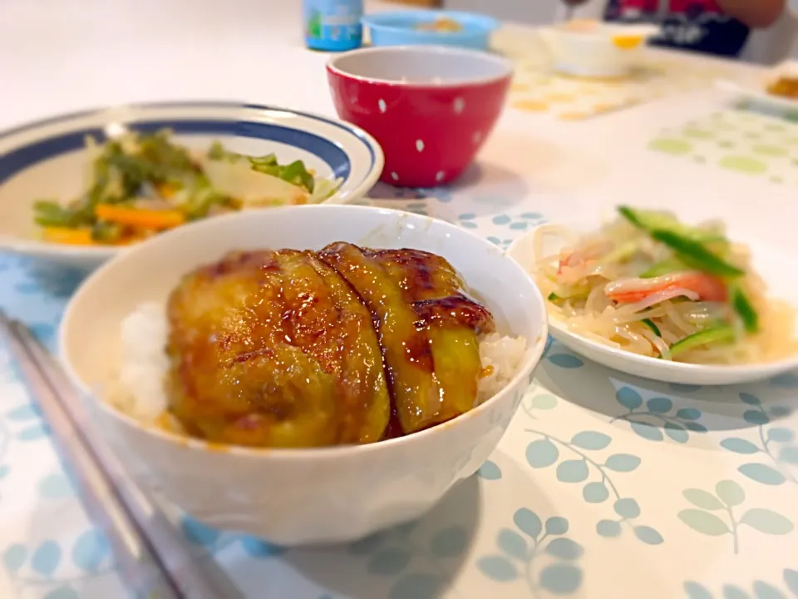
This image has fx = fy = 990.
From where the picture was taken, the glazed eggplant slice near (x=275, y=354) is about 10.6 inches away.
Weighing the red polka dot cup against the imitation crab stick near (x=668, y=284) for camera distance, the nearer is the imitation crab stick.
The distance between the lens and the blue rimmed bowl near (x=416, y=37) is 29.4 inches.
